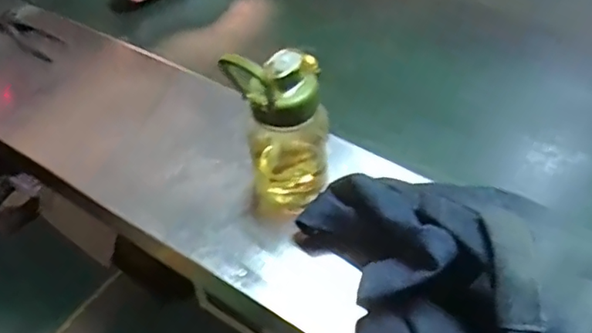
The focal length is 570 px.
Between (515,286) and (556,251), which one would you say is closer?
(515,286)

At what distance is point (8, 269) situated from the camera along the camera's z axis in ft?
5.066

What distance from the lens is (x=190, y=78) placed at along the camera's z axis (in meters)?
0.790

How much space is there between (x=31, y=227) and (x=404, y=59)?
118.6 centimetres

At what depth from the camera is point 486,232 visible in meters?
0.478

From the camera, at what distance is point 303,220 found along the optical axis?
0.600 metres

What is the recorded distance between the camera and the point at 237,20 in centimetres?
105.5

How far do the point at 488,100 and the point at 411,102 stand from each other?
0.113m

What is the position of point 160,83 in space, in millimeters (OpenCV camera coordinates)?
(-198, -120, 821)

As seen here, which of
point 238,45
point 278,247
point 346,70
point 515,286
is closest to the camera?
point 515,286

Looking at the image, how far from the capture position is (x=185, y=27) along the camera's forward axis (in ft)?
3.427

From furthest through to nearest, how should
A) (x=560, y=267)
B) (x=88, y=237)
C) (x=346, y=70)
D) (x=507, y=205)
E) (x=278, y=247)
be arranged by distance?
(x=88, y=237) > (x=346, y=70) > (x=278, y=247) > (x=507, y=205) > (x=560, y=267)

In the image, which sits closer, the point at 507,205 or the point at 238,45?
the point at 507,205

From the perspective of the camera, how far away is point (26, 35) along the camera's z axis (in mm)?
939

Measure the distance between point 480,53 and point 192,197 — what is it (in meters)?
0.520

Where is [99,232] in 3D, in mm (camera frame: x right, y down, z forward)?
(-452, 151, 1284)

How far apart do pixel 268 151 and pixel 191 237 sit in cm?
13.1

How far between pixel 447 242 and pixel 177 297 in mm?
950

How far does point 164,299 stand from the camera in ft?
4.269

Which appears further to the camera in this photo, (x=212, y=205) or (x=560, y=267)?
(x=212, y=205)

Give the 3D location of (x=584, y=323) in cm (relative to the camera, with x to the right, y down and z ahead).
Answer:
(23.5, 12.8, 46.4)

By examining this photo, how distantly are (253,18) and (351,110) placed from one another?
30.5cm

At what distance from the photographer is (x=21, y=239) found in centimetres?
156.5
